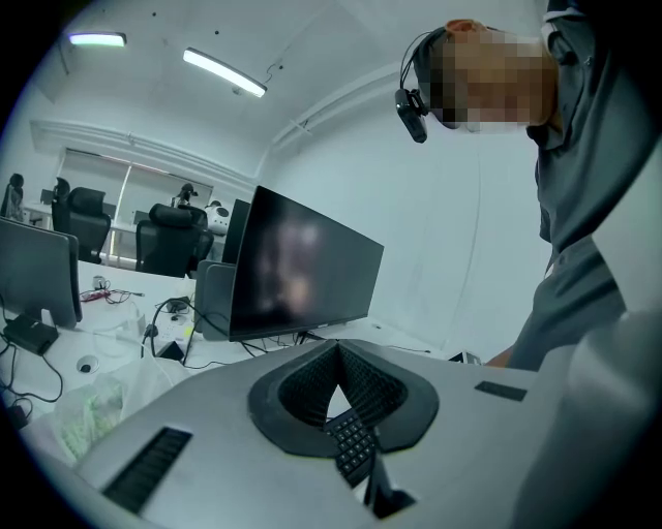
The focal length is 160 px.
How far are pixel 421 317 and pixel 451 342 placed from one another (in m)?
0.24

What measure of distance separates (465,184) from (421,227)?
43.0 cm

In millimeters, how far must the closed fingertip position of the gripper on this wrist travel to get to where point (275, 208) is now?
322

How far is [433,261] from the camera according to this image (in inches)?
34.53

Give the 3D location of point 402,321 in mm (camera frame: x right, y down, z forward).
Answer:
(465, 384, 948)

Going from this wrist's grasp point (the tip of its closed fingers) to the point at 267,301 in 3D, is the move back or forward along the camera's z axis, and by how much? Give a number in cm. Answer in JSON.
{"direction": "forward", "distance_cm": 25.7}

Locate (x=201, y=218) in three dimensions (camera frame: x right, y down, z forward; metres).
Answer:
(-1.191, -0.415, 1.142)

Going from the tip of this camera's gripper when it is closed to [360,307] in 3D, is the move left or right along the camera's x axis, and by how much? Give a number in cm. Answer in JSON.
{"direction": "right", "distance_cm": 11.9}

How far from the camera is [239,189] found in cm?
259.7

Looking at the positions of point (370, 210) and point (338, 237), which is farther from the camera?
point (370, 210)

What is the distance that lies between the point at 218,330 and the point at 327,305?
0.36 meters

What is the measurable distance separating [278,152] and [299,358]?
11.151 feet

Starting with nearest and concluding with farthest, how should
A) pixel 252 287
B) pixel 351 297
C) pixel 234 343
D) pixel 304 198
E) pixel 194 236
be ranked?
pixel 252 287 → pixel 234 343 → pixel 351 297 → pixel 194 236 → pixel 304 198

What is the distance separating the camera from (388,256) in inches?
43.13

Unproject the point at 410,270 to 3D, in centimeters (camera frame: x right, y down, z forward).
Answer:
(51.4, 4.1, 97.3)

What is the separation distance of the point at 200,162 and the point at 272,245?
2.90m

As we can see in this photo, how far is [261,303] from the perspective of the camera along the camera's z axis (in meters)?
0.36

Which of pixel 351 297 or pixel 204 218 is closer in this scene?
pixel 351 297

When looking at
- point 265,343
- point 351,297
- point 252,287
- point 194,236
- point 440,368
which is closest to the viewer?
point 440,368

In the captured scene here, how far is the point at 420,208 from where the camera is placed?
97.5 centimetres

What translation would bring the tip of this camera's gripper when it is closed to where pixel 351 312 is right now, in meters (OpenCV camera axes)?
(0.071, 0.154, 0.536)

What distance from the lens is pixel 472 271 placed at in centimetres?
71.6

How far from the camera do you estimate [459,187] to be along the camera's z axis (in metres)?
0.80

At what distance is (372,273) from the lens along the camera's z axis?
70.8cm

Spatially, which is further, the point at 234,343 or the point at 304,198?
the point at 304,198

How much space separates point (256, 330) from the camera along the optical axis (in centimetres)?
35.5

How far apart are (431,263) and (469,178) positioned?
25.29 inches
